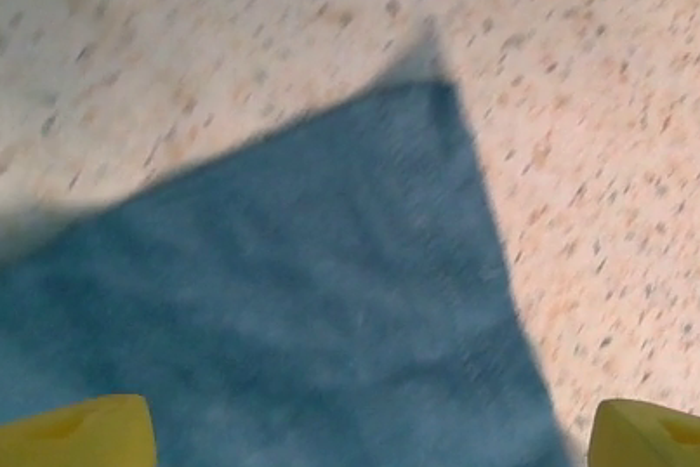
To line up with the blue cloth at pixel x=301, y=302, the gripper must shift left.
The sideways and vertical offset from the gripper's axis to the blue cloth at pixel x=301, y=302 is 1.7cm to the left and 2.7cm down.
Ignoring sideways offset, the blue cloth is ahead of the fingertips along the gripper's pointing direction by 6.5cm.
